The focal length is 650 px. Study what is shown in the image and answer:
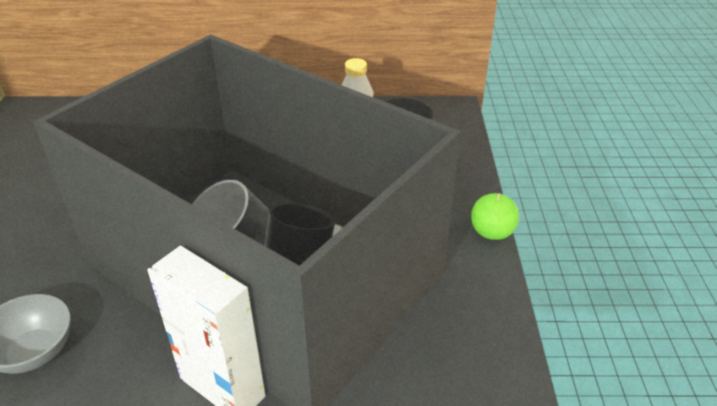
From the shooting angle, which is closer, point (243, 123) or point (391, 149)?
point (391, 149)

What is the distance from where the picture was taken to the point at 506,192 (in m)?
2.25

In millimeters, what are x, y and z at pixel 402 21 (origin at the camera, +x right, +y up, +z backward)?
(73, 298, -1069)

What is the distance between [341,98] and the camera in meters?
0.76

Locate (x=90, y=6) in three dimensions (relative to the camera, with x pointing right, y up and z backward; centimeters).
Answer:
(-43.3, 31.8, -105.3)

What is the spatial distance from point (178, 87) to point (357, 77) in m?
0.25

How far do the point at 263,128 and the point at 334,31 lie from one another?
28.2cm

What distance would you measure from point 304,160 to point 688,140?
2.11 m

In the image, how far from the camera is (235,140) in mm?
944

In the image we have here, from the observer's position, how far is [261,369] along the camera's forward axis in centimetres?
68.0

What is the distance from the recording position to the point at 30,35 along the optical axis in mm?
1087

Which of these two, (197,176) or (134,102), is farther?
(197,176)

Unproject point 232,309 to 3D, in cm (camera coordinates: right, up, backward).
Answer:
(-11.2, -9.4, -57.9)

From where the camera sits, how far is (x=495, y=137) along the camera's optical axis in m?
2.50

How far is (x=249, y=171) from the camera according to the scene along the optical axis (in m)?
0.96

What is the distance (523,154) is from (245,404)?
193.9 centimetres

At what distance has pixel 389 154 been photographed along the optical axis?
0.76 metres

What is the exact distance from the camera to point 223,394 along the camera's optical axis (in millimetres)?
654

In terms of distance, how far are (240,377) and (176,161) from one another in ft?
1.20

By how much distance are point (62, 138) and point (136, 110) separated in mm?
135
